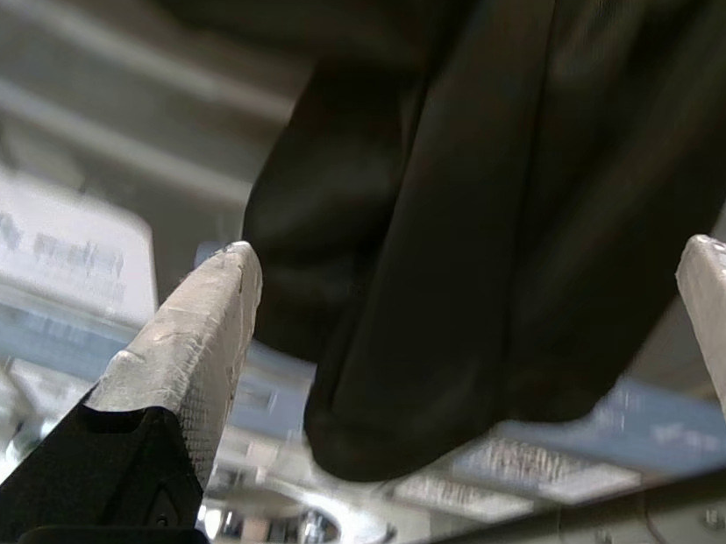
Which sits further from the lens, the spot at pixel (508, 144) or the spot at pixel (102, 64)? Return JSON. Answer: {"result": "spot at pixel (102, 64)"}
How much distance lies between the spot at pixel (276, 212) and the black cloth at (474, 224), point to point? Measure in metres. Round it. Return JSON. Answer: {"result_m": 0.05}
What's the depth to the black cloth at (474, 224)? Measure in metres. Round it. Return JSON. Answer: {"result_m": 0.13}
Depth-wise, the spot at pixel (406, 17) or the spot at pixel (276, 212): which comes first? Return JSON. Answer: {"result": "spot at pixel (406, 17)"}
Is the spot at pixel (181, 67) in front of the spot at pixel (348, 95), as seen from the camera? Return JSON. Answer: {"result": false}
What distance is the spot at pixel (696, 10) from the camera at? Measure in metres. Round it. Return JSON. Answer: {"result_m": 0.12}
